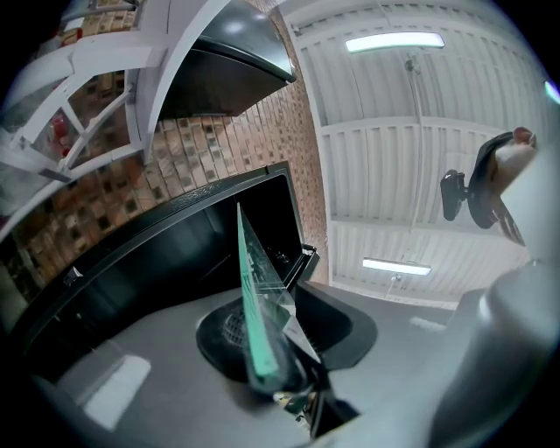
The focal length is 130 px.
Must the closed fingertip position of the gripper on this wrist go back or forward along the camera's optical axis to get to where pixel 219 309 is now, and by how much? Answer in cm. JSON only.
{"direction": "back", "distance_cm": 4.5}

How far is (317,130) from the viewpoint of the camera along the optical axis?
1506 millimetres

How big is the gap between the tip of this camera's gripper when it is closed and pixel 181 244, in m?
0.48

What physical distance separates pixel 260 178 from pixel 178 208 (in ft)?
0.61

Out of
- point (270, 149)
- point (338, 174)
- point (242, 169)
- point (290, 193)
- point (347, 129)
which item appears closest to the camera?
point (290, 193)

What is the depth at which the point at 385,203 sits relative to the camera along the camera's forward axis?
1.78 metres

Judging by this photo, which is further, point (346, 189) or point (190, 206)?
point (346, 189)

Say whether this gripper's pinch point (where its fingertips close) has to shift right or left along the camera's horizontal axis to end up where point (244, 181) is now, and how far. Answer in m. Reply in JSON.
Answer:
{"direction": "left", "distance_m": 0.082}

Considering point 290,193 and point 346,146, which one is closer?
point 290,193

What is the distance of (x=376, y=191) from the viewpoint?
1776 millimetres

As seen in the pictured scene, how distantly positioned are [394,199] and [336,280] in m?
2.40

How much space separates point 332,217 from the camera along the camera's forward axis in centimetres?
238.9

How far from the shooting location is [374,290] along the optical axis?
258.8 cm

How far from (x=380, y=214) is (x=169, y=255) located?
2.57 metres

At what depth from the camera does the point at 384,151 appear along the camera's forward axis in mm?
1443

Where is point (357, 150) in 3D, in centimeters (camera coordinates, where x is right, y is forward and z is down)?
(112.1, 165.3, -104.5)

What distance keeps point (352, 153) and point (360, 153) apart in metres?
0.13

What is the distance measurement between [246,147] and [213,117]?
245 mm

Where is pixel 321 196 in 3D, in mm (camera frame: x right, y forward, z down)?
(554, 1756, -337)

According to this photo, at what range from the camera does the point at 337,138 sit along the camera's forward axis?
68.09 inches

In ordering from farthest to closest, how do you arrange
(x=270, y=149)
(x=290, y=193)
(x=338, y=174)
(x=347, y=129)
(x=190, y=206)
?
1. (x=338, y=174)
2. (x=347, y=129)
3. (x=270, y=149)
4. (x=290, y=193)
5. (x=190, y=206)

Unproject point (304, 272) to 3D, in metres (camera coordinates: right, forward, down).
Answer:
(0.082, 0.436, 0.180)

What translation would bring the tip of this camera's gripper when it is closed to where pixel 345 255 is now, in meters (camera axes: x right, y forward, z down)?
(1.413, 2.610, 0.729)

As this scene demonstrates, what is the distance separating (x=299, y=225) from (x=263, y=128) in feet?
2.43

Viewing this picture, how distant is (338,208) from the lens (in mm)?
2300

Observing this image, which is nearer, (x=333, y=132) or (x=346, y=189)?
(x=333, y=132)

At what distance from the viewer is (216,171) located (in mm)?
581
